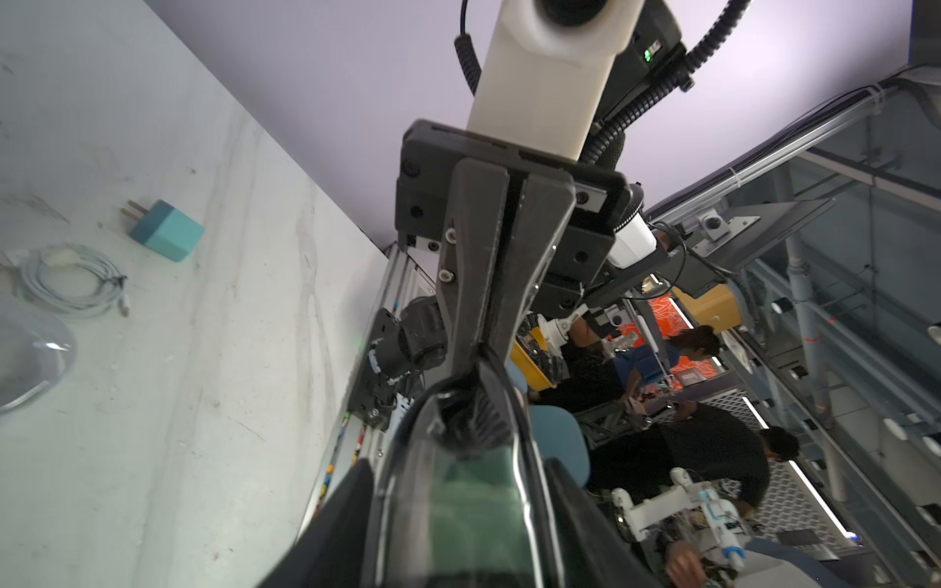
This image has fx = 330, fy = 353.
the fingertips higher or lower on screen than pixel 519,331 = lower
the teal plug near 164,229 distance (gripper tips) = 0.388 m
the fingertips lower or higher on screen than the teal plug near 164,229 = lower
